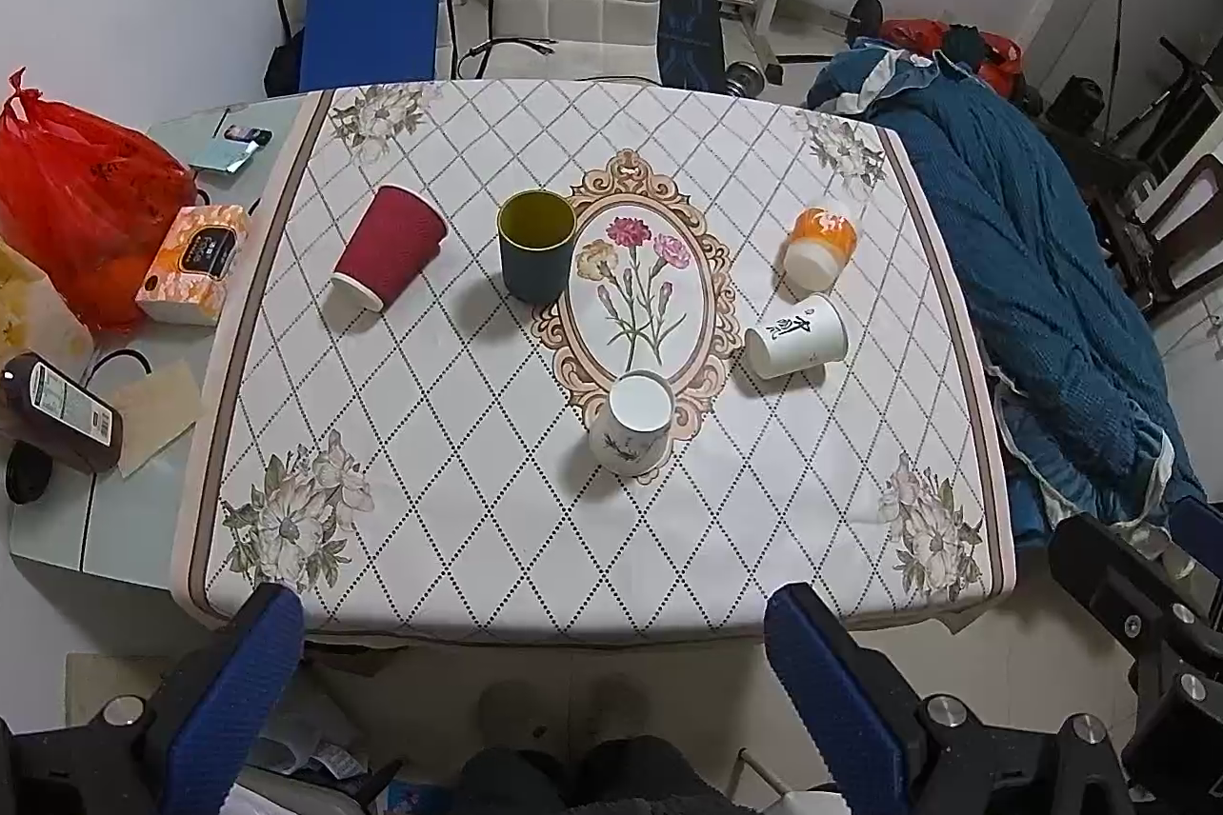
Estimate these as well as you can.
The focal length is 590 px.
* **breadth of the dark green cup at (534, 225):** 6 cm
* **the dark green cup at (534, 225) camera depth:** 53 cm
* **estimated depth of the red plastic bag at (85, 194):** 48 cm
